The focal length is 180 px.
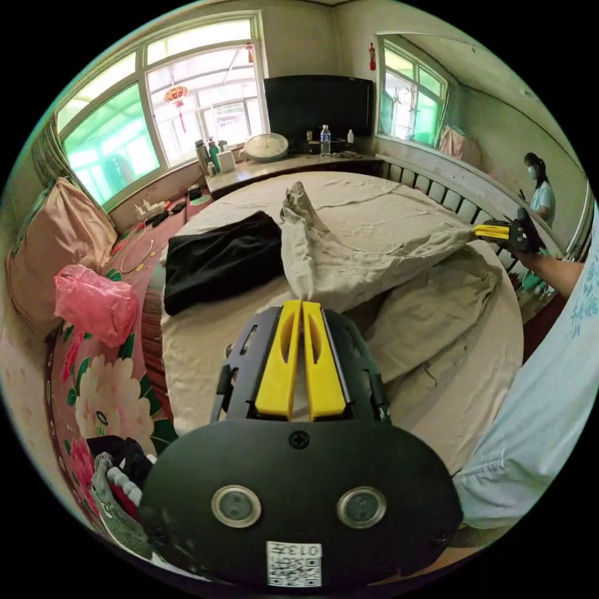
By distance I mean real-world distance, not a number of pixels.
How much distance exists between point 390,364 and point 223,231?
592 millimetres

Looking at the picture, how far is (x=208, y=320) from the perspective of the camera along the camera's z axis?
14.55 inches

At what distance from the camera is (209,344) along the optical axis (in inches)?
13.26

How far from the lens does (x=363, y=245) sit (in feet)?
1.633

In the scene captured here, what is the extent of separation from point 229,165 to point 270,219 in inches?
44.50

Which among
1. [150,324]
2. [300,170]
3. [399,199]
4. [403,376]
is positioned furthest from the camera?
[300,170]

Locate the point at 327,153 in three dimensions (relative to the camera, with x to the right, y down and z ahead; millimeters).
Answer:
(211, -1231, 1104)

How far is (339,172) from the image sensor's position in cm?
93.1

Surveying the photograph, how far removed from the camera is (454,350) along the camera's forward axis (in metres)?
0.270

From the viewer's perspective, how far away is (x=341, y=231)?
1.769 feet

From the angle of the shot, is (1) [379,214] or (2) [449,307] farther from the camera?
(1) [379,214]

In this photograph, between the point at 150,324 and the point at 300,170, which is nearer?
the point at 150,324

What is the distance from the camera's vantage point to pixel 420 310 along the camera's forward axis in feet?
1.015

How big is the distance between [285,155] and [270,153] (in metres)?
0.143

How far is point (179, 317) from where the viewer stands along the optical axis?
0.376m

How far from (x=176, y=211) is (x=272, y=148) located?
0.898m

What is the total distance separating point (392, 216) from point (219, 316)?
2.315 feet

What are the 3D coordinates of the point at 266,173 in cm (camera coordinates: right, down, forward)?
(-21.7, -79.9, 88.7)

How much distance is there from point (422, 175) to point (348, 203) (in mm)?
996

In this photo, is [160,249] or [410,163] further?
[410,163]

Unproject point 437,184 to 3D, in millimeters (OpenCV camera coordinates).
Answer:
(1020, -899, 886)

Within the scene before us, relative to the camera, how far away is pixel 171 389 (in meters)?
0.278

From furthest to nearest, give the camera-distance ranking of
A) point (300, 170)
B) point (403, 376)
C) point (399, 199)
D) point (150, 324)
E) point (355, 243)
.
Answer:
1. point (300, 170)
2. point (399, 199)
3. point (355, 243)
4. point (150, 324)
5. point (403, 376)
